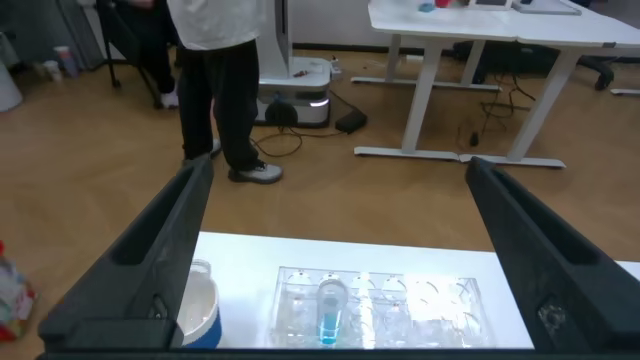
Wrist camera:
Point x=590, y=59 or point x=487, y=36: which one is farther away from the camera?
point x=590, y=59
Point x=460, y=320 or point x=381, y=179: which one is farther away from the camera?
point x=381, y=179
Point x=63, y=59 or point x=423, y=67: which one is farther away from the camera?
point x=63, y=59
